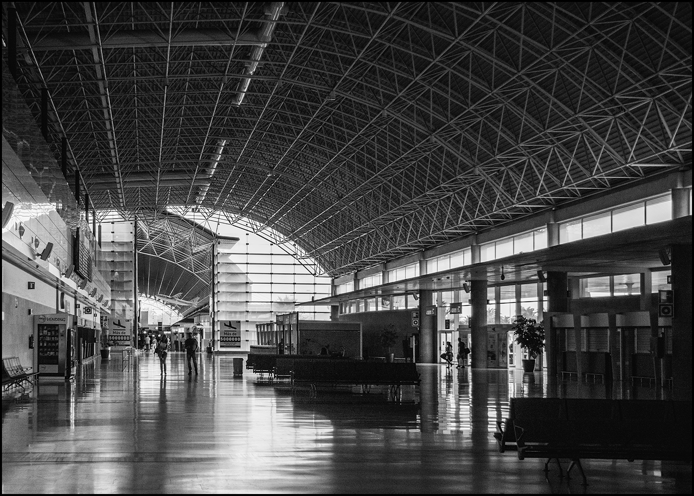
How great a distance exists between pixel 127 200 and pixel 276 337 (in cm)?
3028

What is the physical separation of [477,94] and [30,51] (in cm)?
1868

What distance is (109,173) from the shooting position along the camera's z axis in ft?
189

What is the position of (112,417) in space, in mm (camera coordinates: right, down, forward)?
(-4923, 3551, 15352)

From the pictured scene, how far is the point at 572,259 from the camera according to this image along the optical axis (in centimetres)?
3186

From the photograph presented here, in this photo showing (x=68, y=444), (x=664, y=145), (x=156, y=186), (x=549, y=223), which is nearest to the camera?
(x=68, y=444)

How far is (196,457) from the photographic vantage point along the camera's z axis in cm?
1024

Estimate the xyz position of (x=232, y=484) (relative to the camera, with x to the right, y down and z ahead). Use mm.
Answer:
(-1307, 2708, 8375)

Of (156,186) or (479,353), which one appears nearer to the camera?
(479,353)

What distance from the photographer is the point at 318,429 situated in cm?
1341

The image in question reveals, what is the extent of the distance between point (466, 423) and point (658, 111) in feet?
56.3

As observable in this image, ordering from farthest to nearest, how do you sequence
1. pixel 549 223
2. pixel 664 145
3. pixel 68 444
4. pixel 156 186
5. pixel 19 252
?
pixel 156 186 → pixel 549 223 → pixel 664 145 → pixel 19 252 → pixel 68 444

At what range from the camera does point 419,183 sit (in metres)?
46.9

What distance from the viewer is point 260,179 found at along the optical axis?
202ft

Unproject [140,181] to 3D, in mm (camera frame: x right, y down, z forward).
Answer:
(-17506, -5611, 62062)

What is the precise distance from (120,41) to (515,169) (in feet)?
67.7

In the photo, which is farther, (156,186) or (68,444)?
(156,186)

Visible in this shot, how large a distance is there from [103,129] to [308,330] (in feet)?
56.9

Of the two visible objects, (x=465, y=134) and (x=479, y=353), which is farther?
(x=479, y=353)

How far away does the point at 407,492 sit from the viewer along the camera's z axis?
8.14m

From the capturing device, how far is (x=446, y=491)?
8.20 m

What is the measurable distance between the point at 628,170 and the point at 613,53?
7.82 metres

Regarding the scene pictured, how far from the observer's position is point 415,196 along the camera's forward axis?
47969 millimetres
